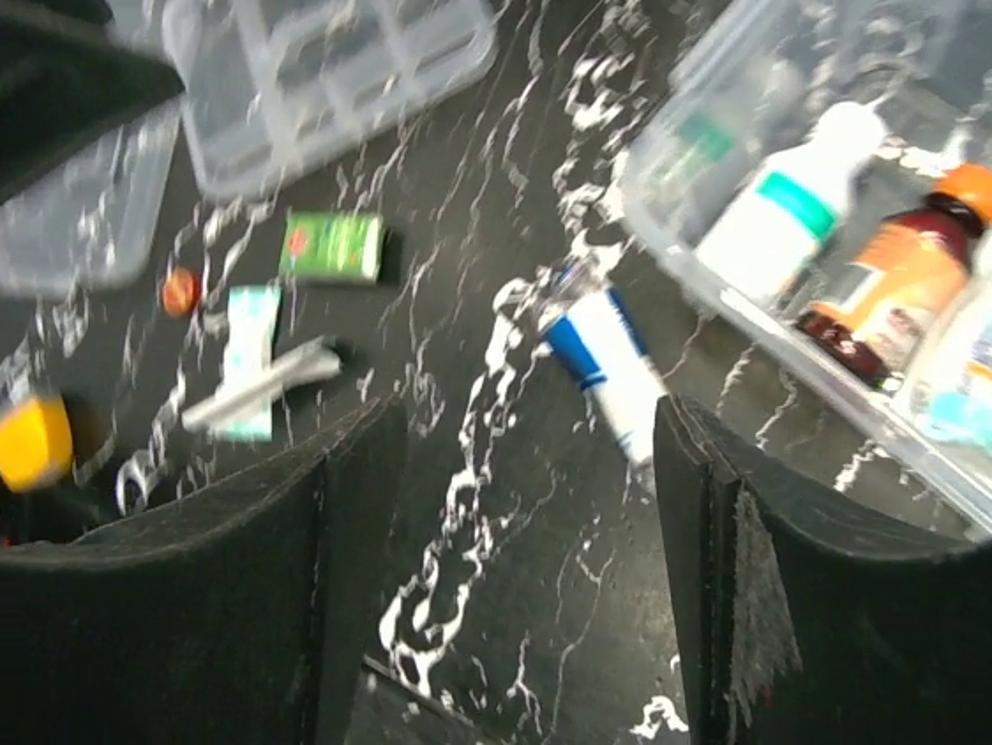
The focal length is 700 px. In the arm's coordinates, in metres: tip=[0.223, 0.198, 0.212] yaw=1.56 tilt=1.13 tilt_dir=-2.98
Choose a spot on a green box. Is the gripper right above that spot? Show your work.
Green box: pixel (327, 246)
Where the gripper would land: (678, 447)
Error right in the image ≈ -0.188 m
Error up in the image ≈ 0.114 m
Image right, in the arm's axes = (cos(yaw), sin(yaw)) = (cos(1.56), sin(1.56)) = (0.011, 1.000)
Image up, in the arm's axes = (-sin(yaw), cos(yaw)) = (-1.000, 0.011)
Move = error right × image right + error up × image up = -0.188 × (0.011, 1.000) + 0.114 × (-1.000, 0.011) = (-0.116, -0.187) m
New position = tip + move = (0.223, 0.198) + (-0.116, -0.187) = (0.107, 0.011) m
Length of the move = √((-0.116)² + (-0.187)²) = 0.220 m
Lined up (within 0.02 m)? 0.220 ≥ 0.02, so no
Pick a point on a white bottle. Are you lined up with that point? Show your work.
White bottle: pixel (779, 223)
Where the gripper would land: (678, 447)
Error right in the image ≈ 0.054 m
Error up in the image ≈ 0.091 m
Image right, in the arm's axes = (cos(yaw), sin(yaw)) = (cos(1.56), sin(1.56)) = (0.011, 1.000)
Image up, in the arm's axes = (-sin(yaw), cos(yaw)) = (-1.000, 0.011)
Move = error right × image right + error up × image up = 0.054 × (0.011, 1.000) + 0.091 × (-1.000, 0.011) = (-0.090, 0.055) m
New position = tip + move = (0.223, 0.198) + (-0.090, 0.055) = (0.133, 0.253) m
Length of the move = √((-0.090)² + 0.055²) = 0.105 m
Lined up (within 0.02 m)? 0.105 ≥ 0.02, so no
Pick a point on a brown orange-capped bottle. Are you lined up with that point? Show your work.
Brown orange-capped bottle: pixel (895, 286)
Where the gripper would land: (678, 447)
Error right in the image ≈ 0.097 m
Error up in the image ≈ 0.059 m
Image right, in the arm's axes = (cos(yaw), sin(yaw)) = (cos(1.56), sin(1.56)) = (0.011, 1.000)
Image up, in the arm's axes = (-sin(yaw), cos(yaw)) = (-1.000, 0.011)
Move = error right × image right + error up × image up = 0.097 × (0.011, 1.000) + 0.059 × (-1.000, 0.011) = (-0.058, 0.098) m
New position = tip + move = (0.223, 0.198) + (-0.058, 0.098) = (0.165, 0.296) m
Length of the move = √((-0.058)² + 0.098²) = 0.114 m
Lined up (within 0.02 m)? 0.114 ≥ 0.02, so no
